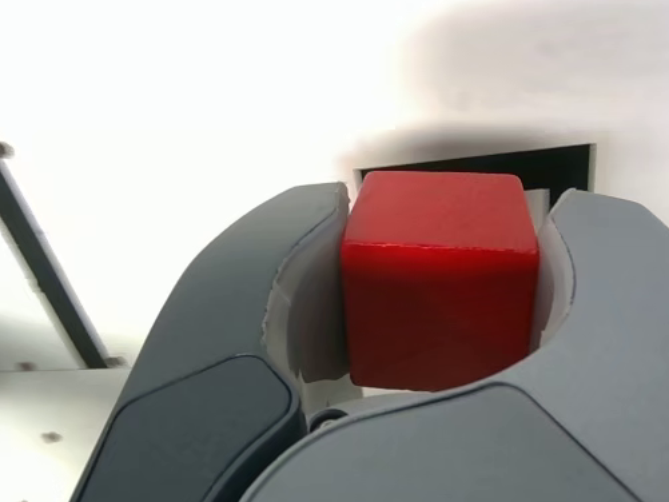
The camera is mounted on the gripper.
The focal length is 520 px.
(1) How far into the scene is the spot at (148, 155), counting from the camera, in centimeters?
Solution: 24.0 cm
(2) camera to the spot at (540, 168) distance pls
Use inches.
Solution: 8.5 in
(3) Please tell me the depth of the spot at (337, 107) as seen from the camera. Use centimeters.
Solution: 21.5 cm
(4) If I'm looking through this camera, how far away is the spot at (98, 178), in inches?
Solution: 9.8 in
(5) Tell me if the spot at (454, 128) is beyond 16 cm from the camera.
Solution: yes
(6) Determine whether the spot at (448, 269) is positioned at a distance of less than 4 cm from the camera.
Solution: no
